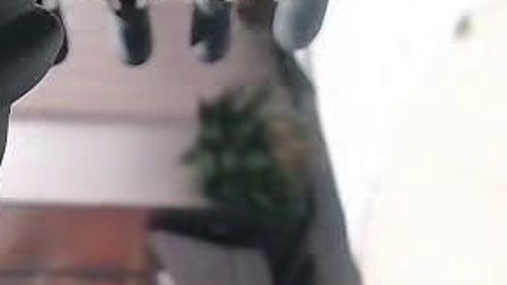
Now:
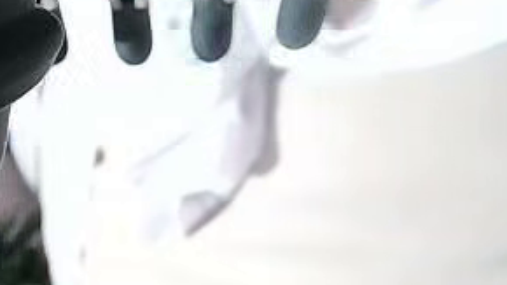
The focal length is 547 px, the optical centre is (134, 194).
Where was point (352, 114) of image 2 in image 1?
out of view
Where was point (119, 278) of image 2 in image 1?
[497, 172]
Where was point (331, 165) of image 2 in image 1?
out of view
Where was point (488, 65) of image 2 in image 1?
out of view
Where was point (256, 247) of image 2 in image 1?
out of view
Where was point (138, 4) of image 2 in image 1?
on the gripper
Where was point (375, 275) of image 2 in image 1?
out of view
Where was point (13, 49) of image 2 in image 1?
on the gripper
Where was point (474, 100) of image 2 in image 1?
out of view
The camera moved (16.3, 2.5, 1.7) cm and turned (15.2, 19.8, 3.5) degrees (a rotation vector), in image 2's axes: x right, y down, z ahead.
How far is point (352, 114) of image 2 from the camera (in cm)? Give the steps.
Same point in image 1: out of view, so can't triangulate
Estimated depth ≈ 29.6 cm
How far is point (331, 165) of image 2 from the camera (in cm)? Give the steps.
Same point in image 1: out of view, so can't triangulate
Estimated depth ≈ 31.3 cm
